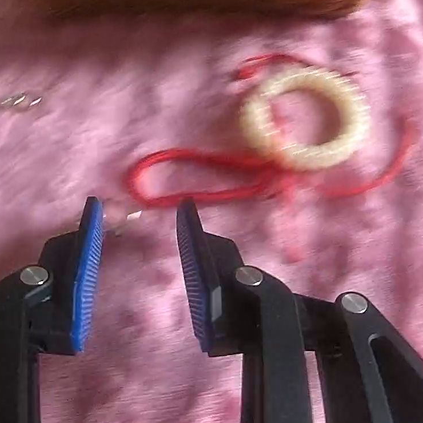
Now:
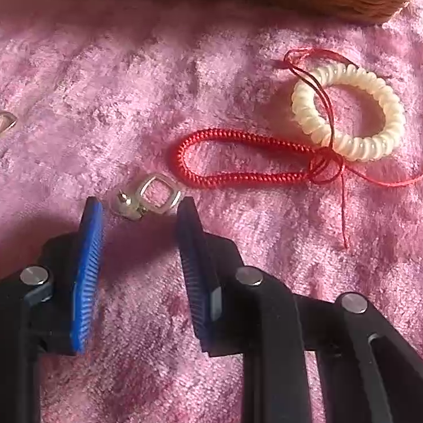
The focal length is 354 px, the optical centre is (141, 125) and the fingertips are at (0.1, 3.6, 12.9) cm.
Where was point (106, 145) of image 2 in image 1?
[75, 172]
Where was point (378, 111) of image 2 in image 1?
[335, 114]
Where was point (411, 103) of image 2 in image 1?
[379, 98]
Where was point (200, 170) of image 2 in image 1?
[155, 190]
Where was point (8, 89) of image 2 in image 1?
out of view
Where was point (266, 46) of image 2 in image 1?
[222, 58]
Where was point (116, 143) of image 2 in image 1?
[84, 169]
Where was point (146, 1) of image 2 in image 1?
[113, 25]
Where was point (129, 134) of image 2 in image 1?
[95, 160]
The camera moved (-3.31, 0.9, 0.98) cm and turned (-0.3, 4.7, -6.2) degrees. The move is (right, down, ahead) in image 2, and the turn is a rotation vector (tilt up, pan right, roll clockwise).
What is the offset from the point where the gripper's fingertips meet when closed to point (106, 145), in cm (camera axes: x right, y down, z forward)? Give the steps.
In image 1: (75, 172)
Lens distortion: small
With the camera's turn undone = (75, 172) rotated by (0.3, -4.7, 6.2) degrees = (40, 162)
Shift in x = 40 − 106 = -66 px
Pixels from centre = 40 − 141 = -101 px
Depth = (focal length × move right − pixels from centre × move ahead) / shift = (354 × (-3.31) − (-101) × 0.98) / (-66) = (-1171.74 − (-98.98)) / (-66) = -1072.76 / (-66) = 16.3 cm
Right of the camera = (x − centre x) × depth / focal length = (106 − 141) × 16.3 / 354 = -1.6 cm
Down from the camera = (y − centre y) × depth / focal length = (145 − 125) × 16.3 / 354 = 0.9 cm
Offset = (right, down, depth) − fingertips = (-1.6, 0.9, 16.3) − (0.1, 3.6, 12.9) = (-1.7, -2.7, 3.4) cm
If I closed now, would that point be between the fingertips? no
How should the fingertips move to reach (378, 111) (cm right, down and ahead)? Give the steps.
In image 1: (335, 114)
Lens distortion: too large to triangulate
Depth ≈ 13.7 cm
Right of the camera ≈ 11.0 cm
Down from the camera ≈ -0.7 cm
Offset = (right, down, depth) − fingertips = (11.0, -0.7, 13.7) − (0.1, 3.6, 12.9) = (10.9, -4.3, 0.8) cm
If I closed now, would that point be between the fingertips? no
